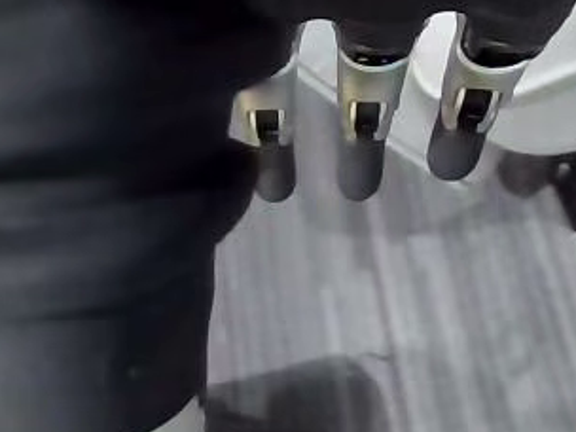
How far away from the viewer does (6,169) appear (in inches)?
1.83

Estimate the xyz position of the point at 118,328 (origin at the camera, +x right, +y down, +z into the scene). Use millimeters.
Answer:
(-15, 10, 50)

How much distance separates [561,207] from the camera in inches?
26.30

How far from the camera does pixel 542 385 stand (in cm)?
61.0

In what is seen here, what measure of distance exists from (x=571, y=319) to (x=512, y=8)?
23.72 inches

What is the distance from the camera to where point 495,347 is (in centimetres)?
65.9

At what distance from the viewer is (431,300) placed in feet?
2.422

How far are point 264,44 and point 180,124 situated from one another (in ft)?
0.050

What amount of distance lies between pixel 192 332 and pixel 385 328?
73.9 centimetres

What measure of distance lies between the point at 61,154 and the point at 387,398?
739 millimetres

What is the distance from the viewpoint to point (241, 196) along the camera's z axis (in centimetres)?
6.2

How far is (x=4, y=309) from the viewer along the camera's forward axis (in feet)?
0.152

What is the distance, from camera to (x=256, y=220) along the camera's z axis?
1022mm

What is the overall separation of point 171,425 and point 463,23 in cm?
10.8

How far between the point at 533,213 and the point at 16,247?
713 mm

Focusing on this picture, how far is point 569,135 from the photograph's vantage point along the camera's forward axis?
413 mm

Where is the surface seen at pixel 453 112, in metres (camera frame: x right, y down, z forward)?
(0.042, -0.026, 0.153)

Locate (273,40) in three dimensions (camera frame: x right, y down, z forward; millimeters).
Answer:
(-2, -18, 65)
